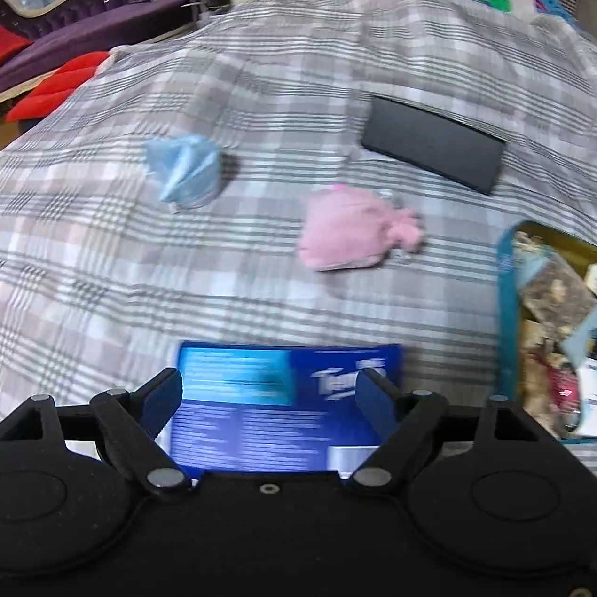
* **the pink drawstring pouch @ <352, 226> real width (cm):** 6.8
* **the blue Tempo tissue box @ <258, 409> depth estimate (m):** 0.211
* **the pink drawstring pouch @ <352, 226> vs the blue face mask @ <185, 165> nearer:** pink drawstring pouch
